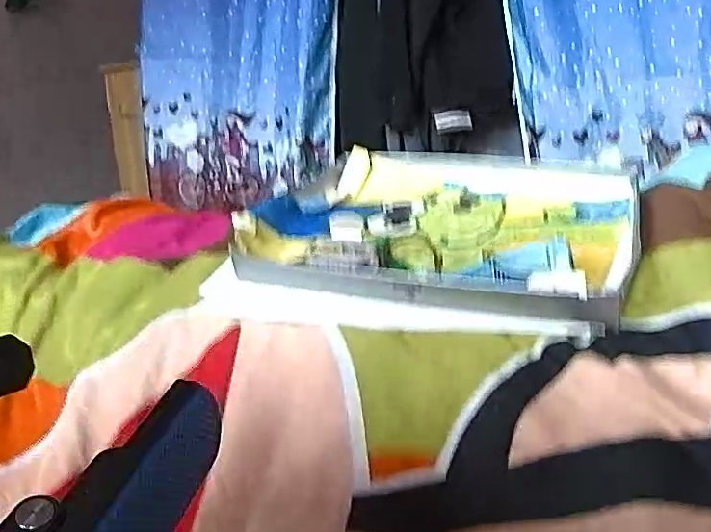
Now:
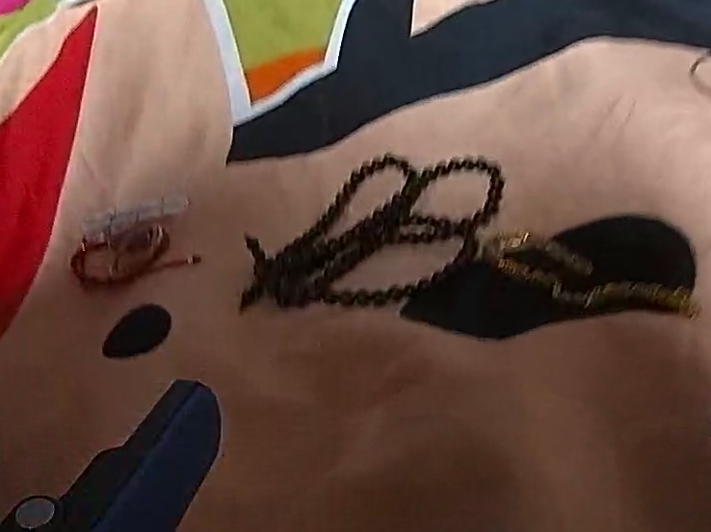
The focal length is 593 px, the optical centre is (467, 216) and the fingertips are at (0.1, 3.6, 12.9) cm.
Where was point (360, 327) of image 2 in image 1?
out of view
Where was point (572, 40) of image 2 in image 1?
[633, 498]
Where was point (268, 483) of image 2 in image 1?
out of view
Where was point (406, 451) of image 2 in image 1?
out of view
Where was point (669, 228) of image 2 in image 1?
out of view
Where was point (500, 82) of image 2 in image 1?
[570, 522]
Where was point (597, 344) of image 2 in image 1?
out of view
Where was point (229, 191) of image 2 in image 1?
out of view
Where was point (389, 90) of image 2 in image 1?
[483, 507]
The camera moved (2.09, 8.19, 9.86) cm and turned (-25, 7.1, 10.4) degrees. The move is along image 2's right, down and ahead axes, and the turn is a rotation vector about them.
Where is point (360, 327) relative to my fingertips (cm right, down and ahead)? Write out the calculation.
Same point in image 1: out of view, so can't triangulate
Depth by eye ≈ 19.3 cm
Right of the camera = (x - centre x) · depth / focal length = (360 - 467) · 19.3 / 593 = -3.5 cm
Down from the camera = (y - centre y) · depth / focal length = (327 - 216) · 19.3 / 593 = 3.6 cm
From the fingertips = (right, down, depth) - fingertips = (-3.5, 3.6, 19.3) - (0.1, 3.6, 12.9) = (-3.6, 0.0, 6.4) cm
Between the fingers? no
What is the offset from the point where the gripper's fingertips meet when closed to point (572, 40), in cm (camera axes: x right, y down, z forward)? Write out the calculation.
Same point in image 1: (633, 498)
Lens distortion: too large to triangulate
Depth by eye ≈ 25.7 cm
Right of the camera ≈ 4.7 cm
Down from the camera ≈ -8.0 cm
From the fingertips = (right, down, depth) - fingertips = (4.7, -8.0, 25.7) - (0.1, 3.6, 12.9) = (4.6, -11.6, 12.8) cm
Between the fingers? no
